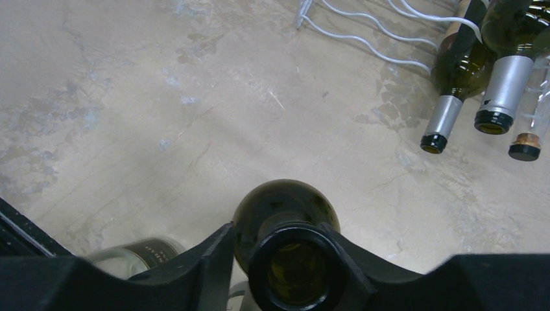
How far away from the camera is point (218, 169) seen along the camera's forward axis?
1.241 ft

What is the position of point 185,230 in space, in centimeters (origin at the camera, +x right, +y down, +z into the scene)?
(-12.3, 9.4, 36.5)

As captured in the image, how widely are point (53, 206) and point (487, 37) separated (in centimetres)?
54.4

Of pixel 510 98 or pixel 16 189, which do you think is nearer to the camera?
pixel 510 98

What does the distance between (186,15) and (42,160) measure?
0.284m

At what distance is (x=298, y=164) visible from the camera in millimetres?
382

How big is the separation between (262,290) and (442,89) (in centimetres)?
36.6

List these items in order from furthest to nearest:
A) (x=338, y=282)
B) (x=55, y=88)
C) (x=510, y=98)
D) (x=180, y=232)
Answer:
(x=55, y=88), (x=180, y=232), (x=510, y=98), (x=338, y=282)

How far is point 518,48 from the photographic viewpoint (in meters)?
0.255

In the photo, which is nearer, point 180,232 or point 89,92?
point 180,232

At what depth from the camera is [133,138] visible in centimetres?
38.2

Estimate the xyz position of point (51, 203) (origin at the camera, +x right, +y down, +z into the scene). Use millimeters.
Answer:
(-301, 59, 366)

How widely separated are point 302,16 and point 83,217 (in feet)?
1.329

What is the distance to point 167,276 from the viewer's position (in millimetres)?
71

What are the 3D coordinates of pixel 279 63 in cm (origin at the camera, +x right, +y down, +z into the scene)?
(0.0, -13.8, 40.4)

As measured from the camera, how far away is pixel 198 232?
1.199 feet

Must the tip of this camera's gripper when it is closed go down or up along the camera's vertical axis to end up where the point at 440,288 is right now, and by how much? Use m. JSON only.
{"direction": "up", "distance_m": 0.016}

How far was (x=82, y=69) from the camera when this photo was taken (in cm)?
39.5

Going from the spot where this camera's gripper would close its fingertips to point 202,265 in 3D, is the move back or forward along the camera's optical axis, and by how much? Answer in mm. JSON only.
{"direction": "back", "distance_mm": 63}

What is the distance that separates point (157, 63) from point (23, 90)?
0.188 meters

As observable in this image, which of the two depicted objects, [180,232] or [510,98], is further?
[180,232]

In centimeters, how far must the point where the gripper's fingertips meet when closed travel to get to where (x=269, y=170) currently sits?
23.5

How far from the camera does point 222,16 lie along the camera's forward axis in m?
0.413

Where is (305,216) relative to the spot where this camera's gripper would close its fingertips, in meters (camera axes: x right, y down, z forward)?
(0.017, -0.004, 0.011)

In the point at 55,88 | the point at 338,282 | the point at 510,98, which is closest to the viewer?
the point at 338,282

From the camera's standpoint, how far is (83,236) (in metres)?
0.361

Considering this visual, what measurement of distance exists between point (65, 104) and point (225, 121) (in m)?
0.225
